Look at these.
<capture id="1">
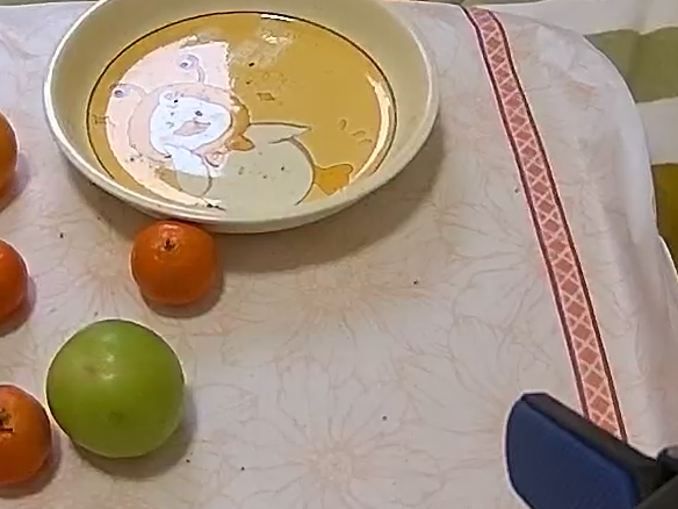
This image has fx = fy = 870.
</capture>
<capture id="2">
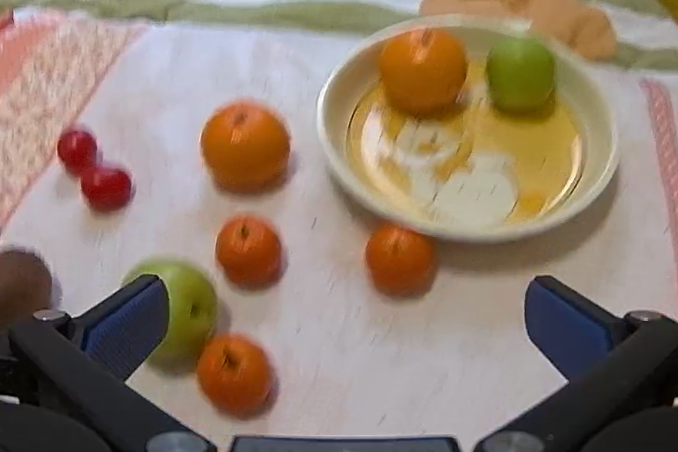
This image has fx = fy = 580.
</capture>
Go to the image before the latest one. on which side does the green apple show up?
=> left
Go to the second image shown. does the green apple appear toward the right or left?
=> right
